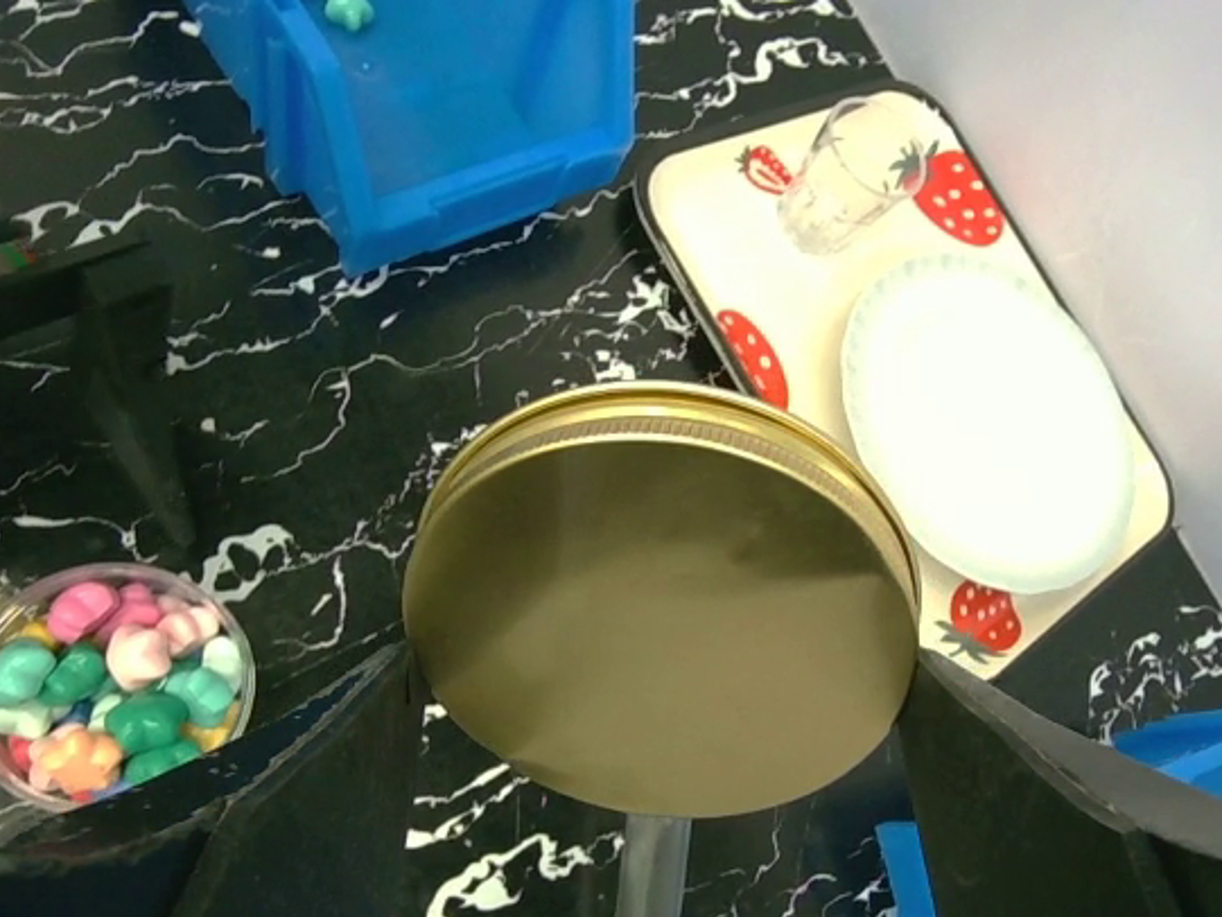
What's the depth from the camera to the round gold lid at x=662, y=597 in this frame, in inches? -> Maybe 5 inches.
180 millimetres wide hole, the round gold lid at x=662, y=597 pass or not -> Yes
